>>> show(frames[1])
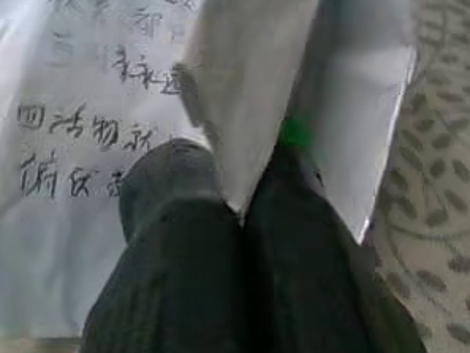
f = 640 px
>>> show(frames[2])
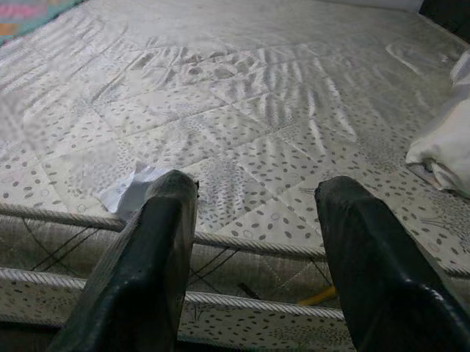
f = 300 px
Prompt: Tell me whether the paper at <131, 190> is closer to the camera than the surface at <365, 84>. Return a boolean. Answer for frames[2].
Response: True

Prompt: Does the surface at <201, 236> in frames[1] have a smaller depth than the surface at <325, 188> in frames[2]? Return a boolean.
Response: True

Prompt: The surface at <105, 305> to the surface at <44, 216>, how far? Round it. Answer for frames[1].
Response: 0.03 meters

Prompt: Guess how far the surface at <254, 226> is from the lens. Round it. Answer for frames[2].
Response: 0.32 meters

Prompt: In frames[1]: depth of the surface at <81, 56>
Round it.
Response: 0.11 meters

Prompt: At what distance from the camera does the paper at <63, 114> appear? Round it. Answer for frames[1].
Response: 0.10 meters

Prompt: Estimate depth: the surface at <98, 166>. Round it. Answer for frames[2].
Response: 0.37 meters

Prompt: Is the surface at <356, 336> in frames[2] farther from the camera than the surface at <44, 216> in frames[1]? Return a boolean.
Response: False

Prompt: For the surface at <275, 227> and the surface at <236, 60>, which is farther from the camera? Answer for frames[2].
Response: The surface at <236, 60>

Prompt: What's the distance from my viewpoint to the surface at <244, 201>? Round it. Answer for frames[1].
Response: 0.09 meters

